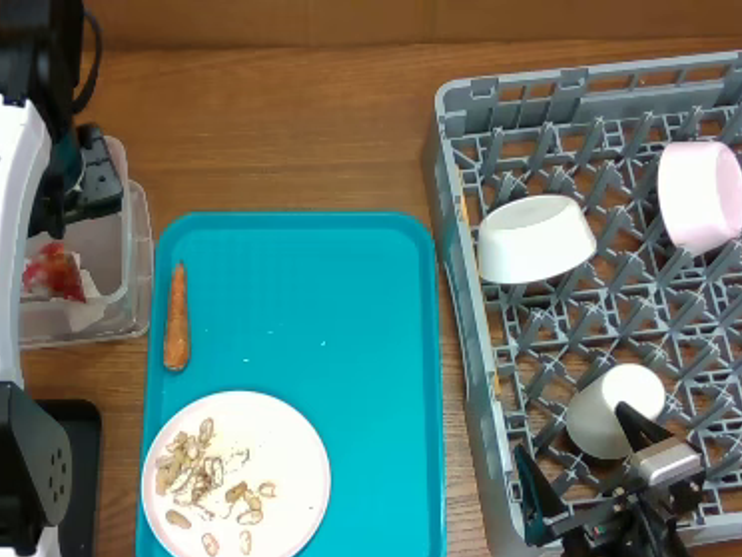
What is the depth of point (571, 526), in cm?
68.3
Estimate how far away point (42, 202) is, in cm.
70.6
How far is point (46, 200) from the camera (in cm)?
70.2
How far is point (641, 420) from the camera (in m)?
0.73
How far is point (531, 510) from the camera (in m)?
0.73
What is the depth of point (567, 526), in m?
0.68
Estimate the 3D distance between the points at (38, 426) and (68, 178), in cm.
24.3
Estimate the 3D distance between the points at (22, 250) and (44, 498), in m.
0.15
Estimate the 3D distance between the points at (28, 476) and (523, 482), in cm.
40.3
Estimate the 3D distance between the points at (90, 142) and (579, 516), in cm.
48.1
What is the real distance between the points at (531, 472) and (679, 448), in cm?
11.5
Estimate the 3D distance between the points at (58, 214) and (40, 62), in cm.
18.5
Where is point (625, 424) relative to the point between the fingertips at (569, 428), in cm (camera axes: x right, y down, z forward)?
4.8, -0.3, 0.6
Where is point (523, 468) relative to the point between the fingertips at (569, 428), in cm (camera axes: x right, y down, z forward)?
-4.3, 3.0, -2.2
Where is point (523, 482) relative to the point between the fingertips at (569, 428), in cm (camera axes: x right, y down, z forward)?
-4.1, 4.3, -1.3
